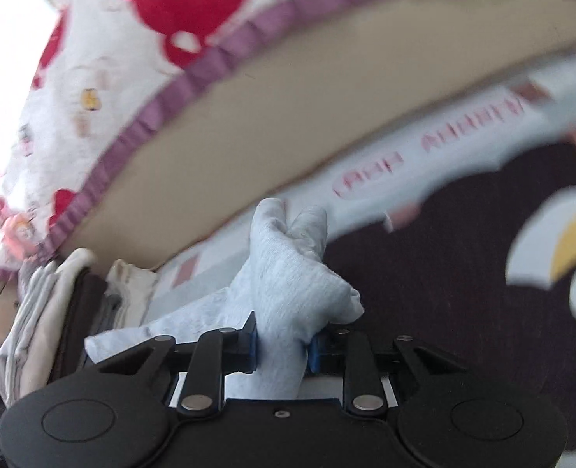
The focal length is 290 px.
1. How long would a straight line from the spot at (214, 199) to the spot at (519, 204) be? (Unit: cm)
44.9 cm
2. How long would a straight line from the spot at (349, 157) to the spot at (62, 114) be? (Unit: cm)
53.6 cm
3. How long would a straight line from the spot at (213, 386) to the spot at (115, 103) be? (Unit: cm)
48.1 cm
4. Of the two, the spot at (519, 204) and the spot at (115, 103), which is closest to the camera?
The spot at (519, 204)
5. The spot at (214, 199): less than 100 cm from camera? True or false?
True
